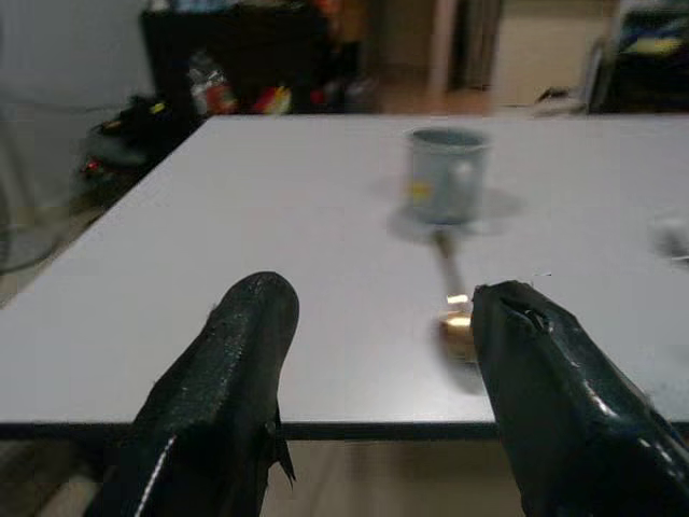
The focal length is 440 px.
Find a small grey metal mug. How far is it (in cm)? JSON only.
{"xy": [448, 155], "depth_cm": 39.3}
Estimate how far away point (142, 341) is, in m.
0.299
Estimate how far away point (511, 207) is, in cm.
47.3
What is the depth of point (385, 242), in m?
0.408
